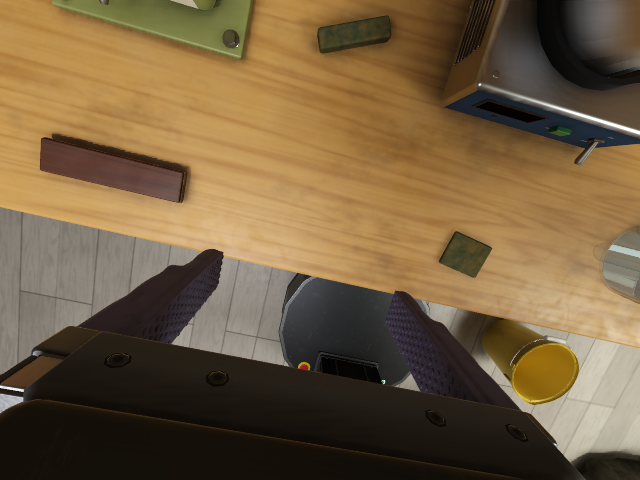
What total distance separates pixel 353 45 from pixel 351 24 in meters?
0.02

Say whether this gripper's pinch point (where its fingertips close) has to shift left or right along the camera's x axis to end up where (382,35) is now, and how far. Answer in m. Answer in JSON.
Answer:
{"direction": "right", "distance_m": 0.073}

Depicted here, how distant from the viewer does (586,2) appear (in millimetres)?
209

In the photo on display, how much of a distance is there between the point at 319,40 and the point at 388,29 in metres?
0.07

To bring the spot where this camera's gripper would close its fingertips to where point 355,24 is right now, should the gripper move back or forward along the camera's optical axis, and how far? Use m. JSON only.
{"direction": "forward", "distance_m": 0.108}

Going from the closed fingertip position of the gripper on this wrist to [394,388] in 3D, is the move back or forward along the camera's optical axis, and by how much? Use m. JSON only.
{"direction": "back", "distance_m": 0.110}

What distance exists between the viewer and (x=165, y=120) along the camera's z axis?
12.50 inches

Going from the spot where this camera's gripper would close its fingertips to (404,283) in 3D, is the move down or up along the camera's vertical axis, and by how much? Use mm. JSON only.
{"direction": "down", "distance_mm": 26}

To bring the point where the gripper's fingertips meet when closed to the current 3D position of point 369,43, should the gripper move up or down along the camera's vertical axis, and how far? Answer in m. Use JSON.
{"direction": "up", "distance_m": 0.240}

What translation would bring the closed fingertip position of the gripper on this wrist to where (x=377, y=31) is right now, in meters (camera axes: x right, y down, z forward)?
(0.067, -0.246, 0.110)

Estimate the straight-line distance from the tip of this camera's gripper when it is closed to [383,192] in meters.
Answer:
0.20

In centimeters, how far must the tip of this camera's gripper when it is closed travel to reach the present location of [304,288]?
87.0

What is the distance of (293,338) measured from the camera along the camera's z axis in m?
1.08

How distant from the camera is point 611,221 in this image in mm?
367

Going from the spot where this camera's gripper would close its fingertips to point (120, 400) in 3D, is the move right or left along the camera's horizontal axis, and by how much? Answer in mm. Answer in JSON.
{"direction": "left", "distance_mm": 28}

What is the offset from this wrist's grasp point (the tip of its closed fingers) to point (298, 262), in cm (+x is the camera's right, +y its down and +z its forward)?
(-1.9, -0.3, 17.8)

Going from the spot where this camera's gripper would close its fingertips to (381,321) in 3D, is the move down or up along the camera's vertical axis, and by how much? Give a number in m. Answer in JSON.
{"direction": "down", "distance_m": 0.279}

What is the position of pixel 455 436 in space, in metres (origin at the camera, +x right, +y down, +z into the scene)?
(0.030, 0.043, 0.062)

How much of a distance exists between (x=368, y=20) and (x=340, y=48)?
37 millimetres

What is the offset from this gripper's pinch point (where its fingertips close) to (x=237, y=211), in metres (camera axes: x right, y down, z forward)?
(-0.092, -0.065, 0.160)
